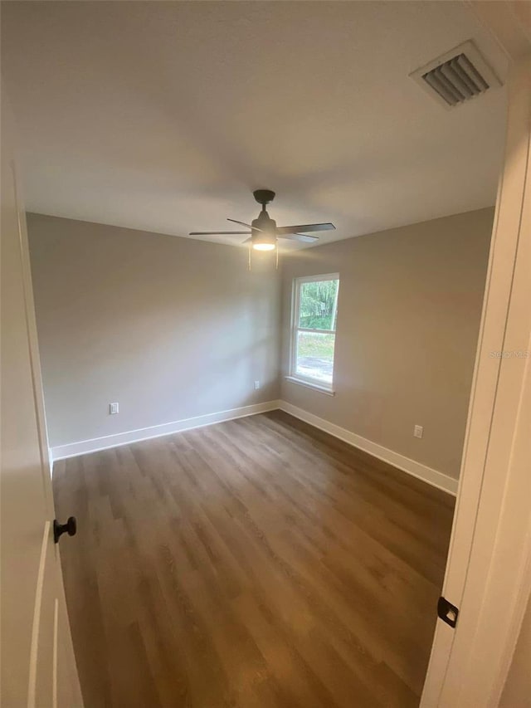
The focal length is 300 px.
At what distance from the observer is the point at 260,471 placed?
2889 mm

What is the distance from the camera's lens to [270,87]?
3.71 ft

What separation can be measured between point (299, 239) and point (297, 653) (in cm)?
263

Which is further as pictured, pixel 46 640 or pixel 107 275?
pixel 107 275

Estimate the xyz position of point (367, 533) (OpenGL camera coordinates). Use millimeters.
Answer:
(731, -1278, -2125)

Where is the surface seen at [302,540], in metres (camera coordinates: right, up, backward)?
(0.25, -1.28, -2.05)

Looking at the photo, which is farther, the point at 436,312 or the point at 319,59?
the point at 436,312

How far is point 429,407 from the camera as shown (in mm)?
2756

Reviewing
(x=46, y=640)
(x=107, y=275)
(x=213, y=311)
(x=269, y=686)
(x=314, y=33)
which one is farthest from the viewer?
(x=213, y=311)

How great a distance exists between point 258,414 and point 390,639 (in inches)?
120

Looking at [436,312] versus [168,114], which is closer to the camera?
[168,114]

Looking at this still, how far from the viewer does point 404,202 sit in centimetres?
225

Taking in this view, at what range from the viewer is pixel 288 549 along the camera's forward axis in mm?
1970

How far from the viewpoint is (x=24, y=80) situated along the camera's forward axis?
110 centimetres

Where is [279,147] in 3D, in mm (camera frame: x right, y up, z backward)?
(70, 1060, -1529)

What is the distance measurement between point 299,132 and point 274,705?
2.47m

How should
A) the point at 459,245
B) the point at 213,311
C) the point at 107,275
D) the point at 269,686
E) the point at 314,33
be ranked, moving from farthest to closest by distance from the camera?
the point at 213,311, the point at 107,275, the point at 459,245, the point at 269,686, the point at 314,33

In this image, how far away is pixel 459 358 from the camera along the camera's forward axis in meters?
2.52

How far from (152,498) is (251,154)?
8.48ft

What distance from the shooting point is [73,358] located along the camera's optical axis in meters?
3.02

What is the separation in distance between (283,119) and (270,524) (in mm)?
2453

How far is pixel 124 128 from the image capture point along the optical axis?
139 centimetres

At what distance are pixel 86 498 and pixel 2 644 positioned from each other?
101 inches
